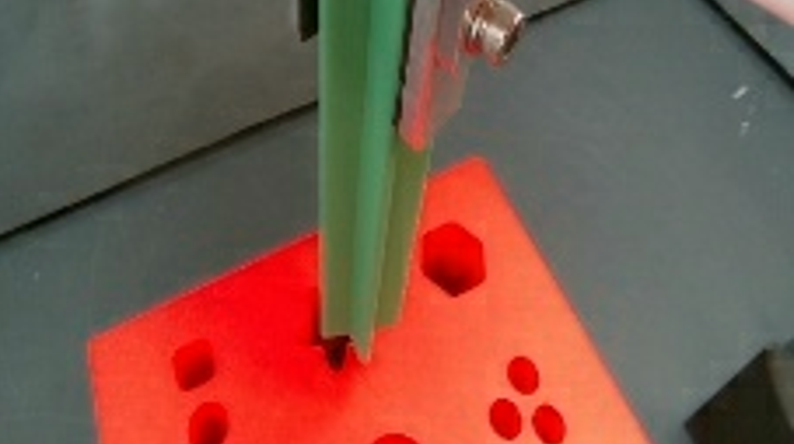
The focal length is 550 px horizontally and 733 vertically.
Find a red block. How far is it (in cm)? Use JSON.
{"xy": [225, 428], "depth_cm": 26.4}
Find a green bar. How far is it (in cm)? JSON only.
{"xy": [372, 183], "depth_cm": 16.5}
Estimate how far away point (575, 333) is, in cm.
27.3
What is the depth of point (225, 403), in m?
0.26
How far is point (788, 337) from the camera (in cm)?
32.7
